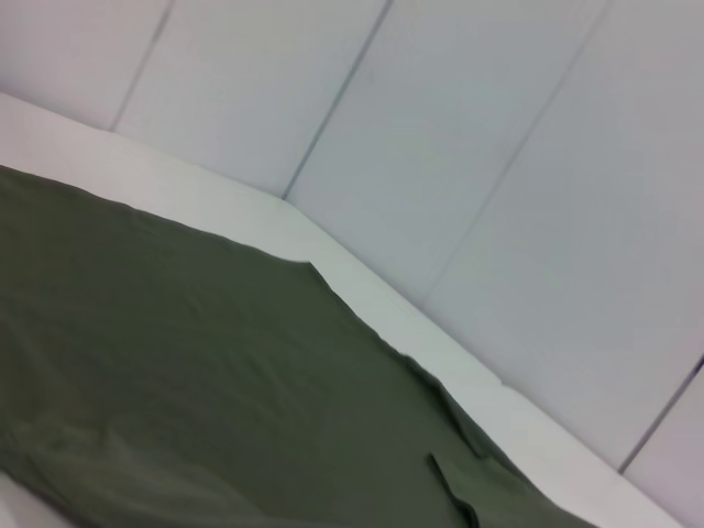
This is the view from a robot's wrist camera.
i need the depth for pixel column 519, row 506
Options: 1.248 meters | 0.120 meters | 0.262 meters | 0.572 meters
0.572 meters
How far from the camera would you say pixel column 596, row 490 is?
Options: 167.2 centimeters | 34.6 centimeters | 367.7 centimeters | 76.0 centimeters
76.0 centimeters
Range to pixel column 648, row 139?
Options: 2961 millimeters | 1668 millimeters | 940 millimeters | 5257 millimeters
940 millimeters
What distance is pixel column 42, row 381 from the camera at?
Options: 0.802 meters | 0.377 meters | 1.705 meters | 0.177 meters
0.377 meters
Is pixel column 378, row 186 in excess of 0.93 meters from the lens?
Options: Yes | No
Yes
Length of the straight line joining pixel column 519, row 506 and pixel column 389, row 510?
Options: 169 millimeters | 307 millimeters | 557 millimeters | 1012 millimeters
169 millimeters
